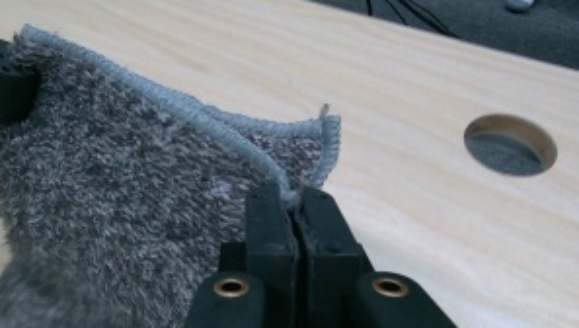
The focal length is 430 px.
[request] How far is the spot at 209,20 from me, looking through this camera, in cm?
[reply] 36.3 centimeters
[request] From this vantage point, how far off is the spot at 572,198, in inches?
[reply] 9.4 inches
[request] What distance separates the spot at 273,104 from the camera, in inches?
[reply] 11.6 inches
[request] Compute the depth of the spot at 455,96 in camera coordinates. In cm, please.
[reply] 29.2 centimeters
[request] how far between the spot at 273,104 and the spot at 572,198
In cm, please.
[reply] 18.0 centimeters
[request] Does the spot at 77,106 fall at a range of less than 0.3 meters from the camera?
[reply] yes
